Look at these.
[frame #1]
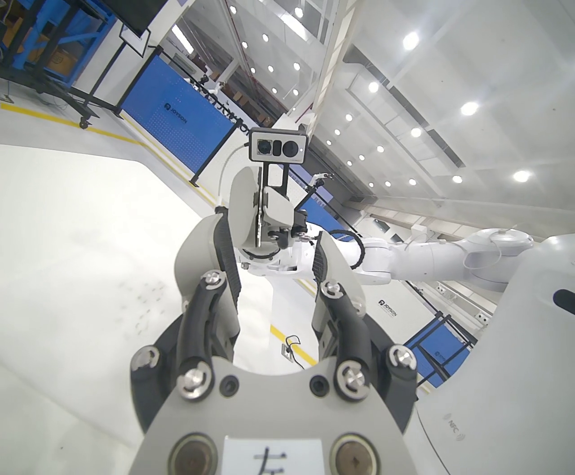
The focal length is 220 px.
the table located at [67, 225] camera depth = 0.30 metres
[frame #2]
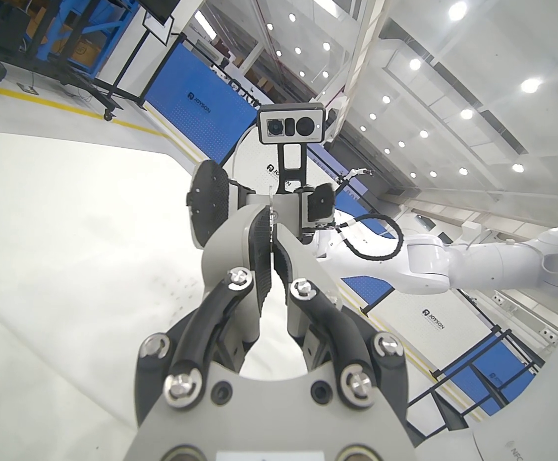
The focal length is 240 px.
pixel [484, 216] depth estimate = 5.13 metres
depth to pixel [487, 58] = 2.72 metres
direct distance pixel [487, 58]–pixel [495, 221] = 3.51 metres
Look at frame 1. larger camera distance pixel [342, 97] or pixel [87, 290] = Pixel [342, 97]
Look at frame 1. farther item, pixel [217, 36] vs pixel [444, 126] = Pixel [217, 36]
